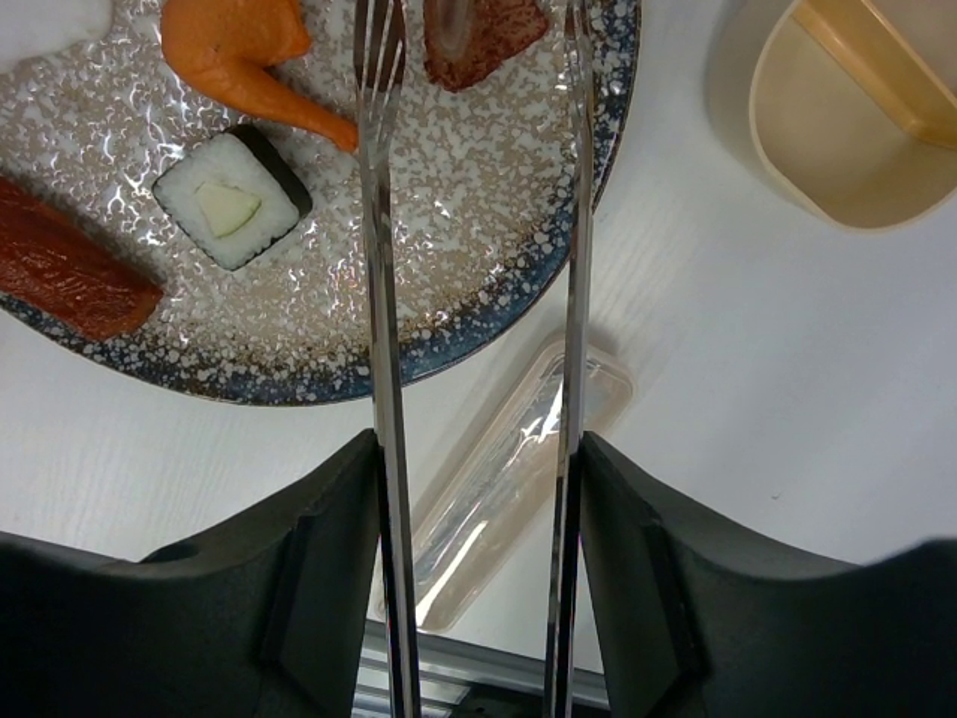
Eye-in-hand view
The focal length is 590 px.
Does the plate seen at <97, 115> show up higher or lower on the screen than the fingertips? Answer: higher
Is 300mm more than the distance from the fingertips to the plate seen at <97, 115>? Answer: yes
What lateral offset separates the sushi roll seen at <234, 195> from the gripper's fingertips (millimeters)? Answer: 87mm left
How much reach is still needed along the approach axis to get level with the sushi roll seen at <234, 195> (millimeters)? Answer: around 100mm
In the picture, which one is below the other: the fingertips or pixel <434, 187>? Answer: the fingertips
